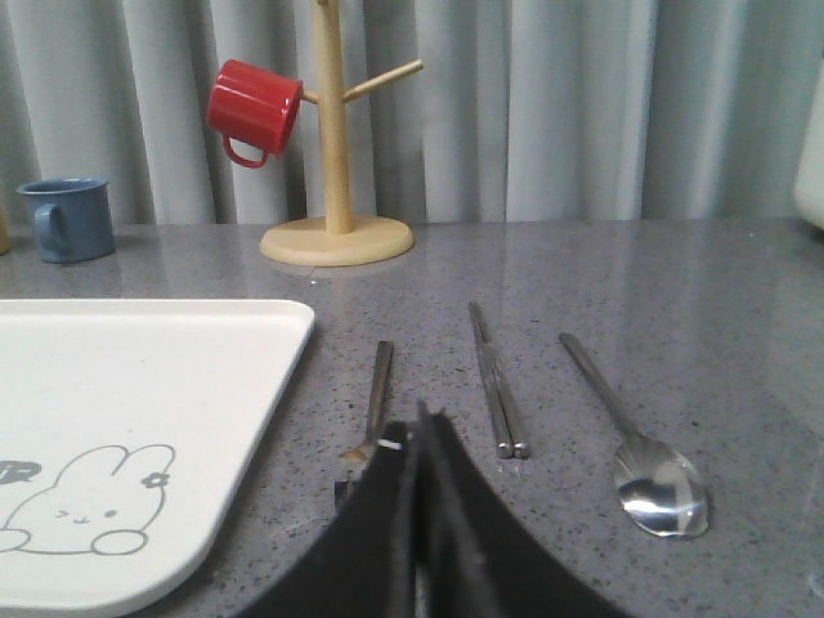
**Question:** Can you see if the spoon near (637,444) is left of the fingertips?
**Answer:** nope

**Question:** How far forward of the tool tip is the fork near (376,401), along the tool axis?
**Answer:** 194 mm

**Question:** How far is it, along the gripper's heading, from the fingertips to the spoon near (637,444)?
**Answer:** 150 mm

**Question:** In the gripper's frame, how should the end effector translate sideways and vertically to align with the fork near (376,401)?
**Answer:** left by 21 mm / down by 99 mm

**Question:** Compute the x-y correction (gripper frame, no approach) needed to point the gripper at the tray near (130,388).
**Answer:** left by 160 mm / down by 104 mm

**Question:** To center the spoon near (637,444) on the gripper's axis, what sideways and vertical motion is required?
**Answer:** right by 100 mm / down by 95 mm

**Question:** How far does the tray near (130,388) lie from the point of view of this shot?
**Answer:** 357 mm

